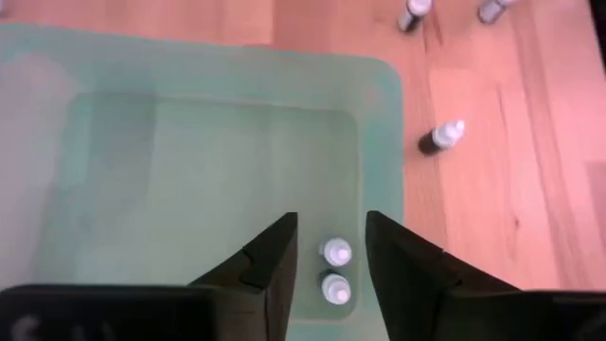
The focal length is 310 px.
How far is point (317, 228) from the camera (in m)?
0.242
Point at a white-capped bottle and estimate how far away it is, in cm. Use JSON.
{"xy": [335, 249], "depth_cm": 22.4}
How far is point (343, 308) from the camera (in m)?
0.232
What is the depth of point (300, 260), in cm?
23.6
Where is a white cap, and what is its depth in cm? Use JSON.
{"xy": [447, 134], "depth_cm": 22.9}
